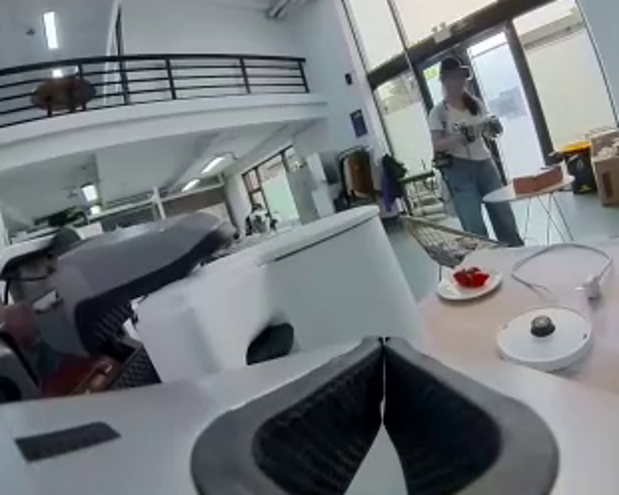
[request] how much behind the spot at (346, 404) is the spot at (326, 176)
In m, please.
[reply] 5.36 meters
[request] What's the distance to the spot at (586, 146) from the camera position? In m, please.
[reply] 2.34 meters
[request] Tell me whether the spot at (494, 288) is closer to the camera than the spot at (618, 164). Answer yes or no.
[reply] yes
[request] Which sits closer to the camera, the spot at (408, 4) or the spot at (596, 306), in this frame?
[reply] the spot at (596, 306)
